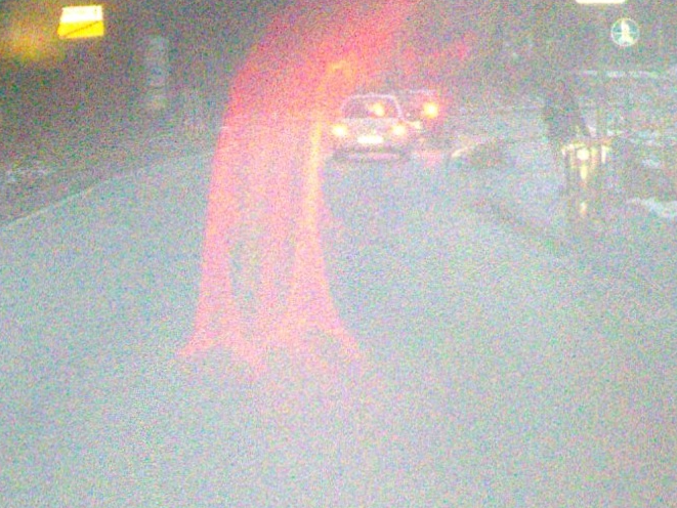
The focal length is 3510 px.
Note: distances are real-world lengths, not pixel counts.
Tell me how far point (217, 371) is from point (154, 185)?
160ft

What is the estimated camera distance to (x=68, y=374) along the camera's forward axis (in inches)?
753

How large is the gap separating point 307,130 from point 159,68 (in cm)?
312

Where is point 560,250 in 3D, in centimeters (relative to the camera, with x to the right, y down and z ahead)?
(273, -5, 4304)

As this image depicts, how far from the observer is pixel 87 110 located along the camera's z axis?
67872mm

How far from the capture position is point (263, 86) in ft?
223

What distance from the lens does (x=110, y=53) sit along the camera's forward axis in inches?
2671

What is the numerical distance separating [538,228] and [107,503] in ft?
99.1

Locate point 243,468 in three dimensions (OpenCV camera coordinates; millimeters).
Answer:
(-388, 870, 14387)

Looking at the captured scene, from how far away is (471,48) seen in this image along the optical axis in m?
43.2

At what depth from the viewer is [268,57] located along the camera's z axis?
2667 inches

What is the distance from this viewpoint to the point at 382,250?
43143 mm

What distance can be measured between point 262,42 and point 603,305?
84.2ft

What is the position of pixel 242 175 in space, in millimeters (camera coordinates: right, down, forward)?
(-1864, -1519, 68189)

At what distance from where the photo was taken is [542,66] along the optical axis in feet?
141

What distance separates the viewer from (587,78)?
42.9 m

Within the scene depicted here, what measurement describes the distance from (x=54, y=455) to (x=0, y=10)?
168 feet
